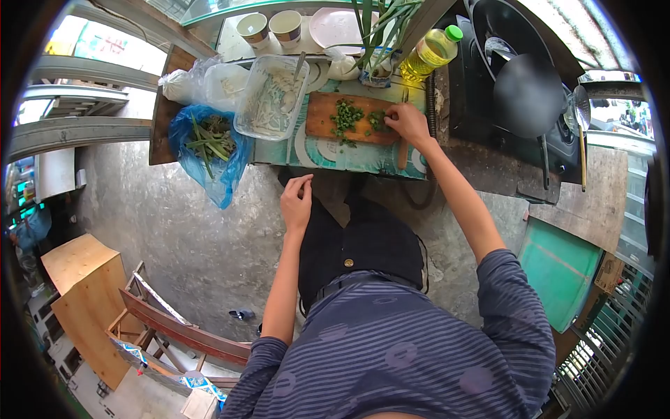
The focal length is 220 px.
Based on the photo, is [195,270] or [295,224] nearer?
[295,224]

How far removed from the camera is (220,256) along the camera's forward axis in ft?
4.874

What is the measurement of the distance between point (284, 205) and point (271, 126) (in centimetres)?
21.1

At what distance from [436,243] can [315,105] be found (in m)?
1.438

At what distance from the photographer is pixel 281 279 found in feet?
1.285

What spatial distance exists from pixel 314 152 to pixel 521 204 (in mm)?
2238

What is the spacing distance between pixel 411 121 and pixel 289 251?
367 mm

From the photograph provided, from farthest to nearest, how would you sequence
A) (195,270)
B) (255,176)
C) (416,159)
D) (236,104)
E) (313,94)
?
(195,270) → (255,176) → (416,159) → (313,94) → (236,104)

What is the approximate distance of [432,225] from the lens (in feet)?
4.790

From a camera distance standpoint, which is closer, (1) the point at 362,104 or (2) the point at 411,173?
(1) the point at 362,104

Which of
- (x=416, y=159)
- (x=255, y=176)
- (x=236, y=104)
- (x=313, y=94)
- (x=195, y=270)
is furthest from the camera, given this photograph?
(x=195, y=270)

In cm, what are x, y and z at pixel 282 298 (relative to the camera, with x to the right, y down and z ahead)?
(-10.0, 17.1, 36.6)

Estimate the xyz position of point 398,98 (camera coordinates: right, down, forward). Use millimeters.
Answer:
(164, -280, 491)

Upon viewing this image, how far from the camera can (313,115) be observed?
19.10 inches

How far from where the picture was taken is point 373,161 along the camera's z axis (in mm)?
533

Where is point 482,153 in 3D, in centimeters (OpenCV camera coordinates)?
(45.6, -16.4, 53.7)

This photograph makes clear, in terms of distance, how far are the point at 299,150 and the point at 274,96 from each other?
0.159m

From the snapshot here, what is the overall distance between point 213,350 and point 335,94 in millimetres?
1840

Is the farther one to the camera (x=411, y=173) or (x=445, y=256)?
(x=445, y=256)

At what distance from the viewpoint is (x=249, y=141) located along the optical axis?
46.0 centimetres

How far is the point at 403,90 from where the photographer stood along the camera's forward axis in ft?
1.603

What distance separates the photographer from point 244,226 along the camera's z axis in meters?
1.399

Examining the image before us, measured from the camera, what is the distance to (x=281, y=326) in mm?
328
